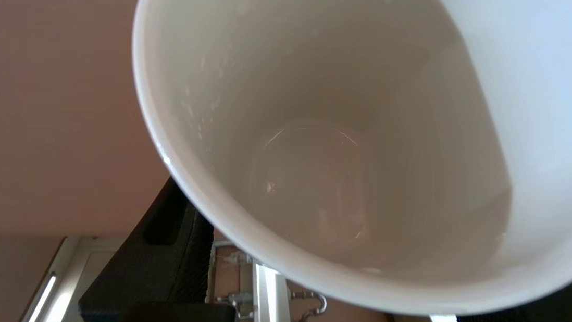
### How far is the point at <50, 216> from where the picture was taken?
0.401 meters

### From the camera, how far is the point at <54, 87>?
0.310 meters

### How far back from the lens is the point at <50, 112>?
0.324 meters

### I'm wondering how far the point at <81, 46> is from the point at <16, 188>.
0.193 meters

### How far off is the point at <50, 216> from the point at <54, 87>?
0.174 meters

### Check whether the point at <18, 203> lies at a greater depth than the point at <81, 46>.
Yes

